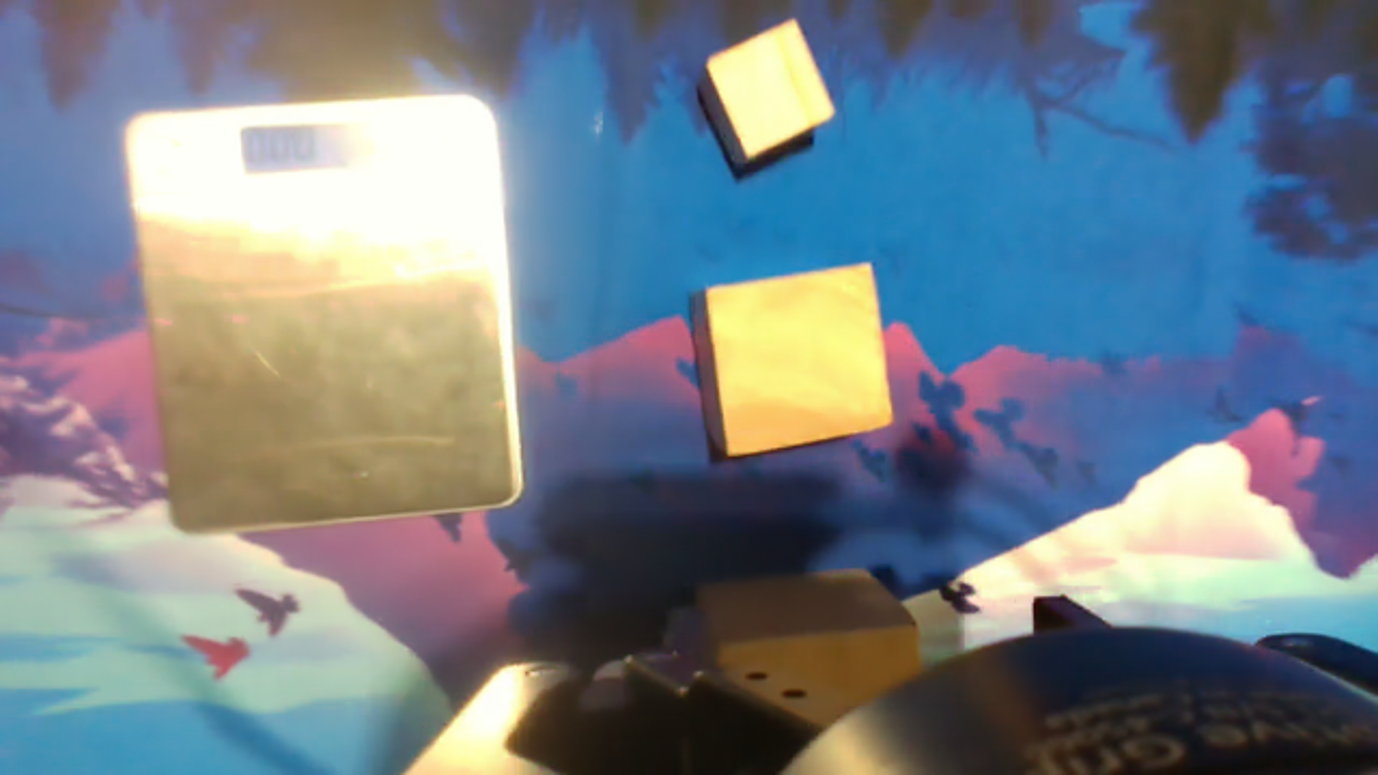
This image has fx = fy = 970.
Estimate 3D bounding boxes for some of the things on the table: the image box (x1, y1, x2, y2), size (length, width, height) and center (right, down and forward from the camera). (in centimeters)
- silver digital scale: [127, 97, 523, 532], [12.6, 10.5, 1.5], [-10.8, -2.3, 30.2] cm

